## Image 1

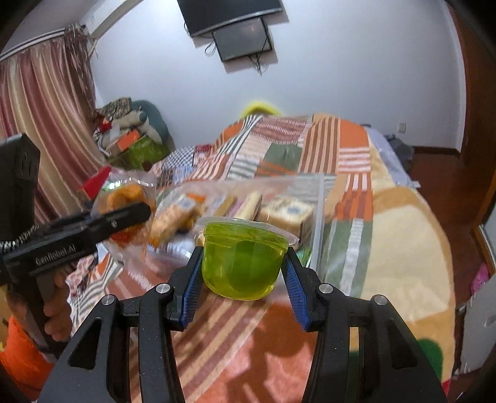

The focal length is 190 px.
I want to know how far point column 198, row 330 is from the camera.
roughly 19.6 cm
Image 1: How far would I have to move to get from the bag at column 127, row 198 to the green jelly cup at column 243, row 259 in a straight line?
roughly 12.4 cm
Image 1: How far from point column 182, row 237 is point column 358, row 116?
roughly 160.8 cm
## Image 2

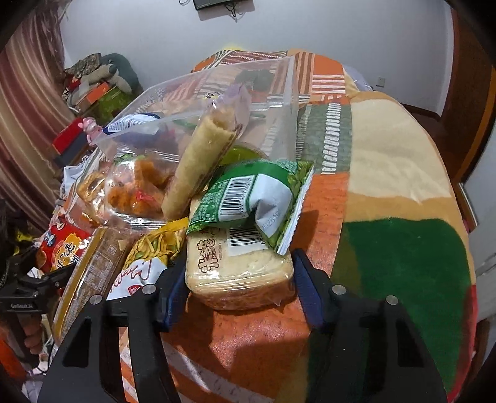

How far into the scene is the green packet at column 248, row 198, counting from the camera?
roughly 8.5 cm
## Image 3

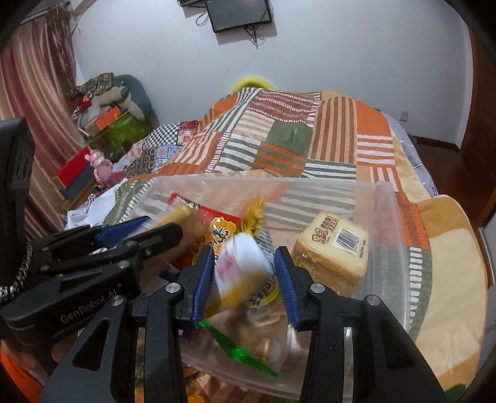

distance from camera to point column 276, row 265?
roughly 10.6 cm
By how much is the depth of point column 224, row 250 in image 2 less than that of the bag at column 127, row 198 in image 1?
5.6 cm
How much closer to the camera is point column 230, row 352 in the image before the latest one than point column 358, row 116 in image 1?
113.5 cm
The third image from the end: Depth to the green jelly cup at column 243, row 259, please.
roughly 9.7 cm
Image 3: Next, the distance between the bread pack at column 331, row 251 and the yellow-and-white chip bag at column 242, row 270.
roughly 6.4 cm
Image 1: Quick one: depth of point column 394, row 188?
roughly 25.6 cm
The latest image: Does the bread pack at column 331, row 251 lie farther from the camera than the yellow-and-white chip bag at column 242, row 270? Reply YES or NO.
YES
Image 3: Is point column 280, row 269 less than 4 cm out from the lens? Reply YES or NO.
NO
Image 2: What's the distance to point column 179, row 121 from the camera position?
roughly 14.6 cm
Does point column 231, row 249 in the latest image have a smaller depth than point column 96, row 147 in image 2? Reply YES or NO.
YES
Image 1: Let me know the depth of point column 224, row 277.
roughly 9.7 cm
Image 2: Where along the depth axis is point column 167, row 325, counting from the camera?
roughly 6.2 cm
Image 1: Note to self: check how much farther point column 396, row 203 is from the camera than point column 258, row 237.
roughly 12.4 cm
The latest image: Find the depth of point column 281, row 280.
roughly 9.6 cm
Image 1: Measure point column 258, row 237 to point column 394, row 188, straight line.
roughly 30.4 cm
